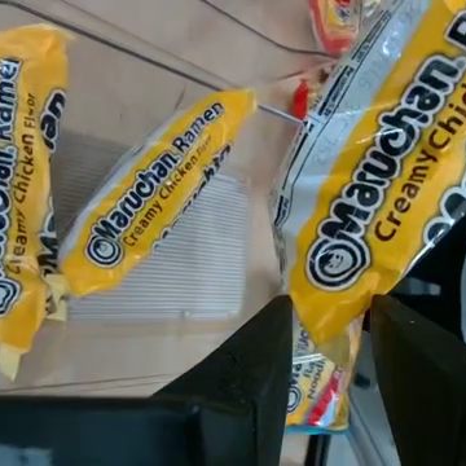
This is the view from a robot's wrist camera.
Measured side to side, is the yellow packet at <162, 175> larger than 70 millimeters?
no
